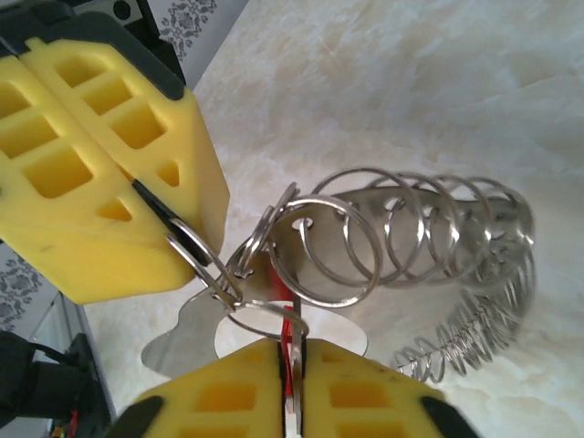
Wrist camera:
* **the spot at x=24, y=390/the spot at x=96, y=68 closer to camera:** The spot at x=96, y=68.
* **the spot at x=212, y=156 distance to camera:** 89 mm.
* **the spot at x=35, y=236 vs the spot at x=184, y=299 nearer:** The spot at x=35, y=236.
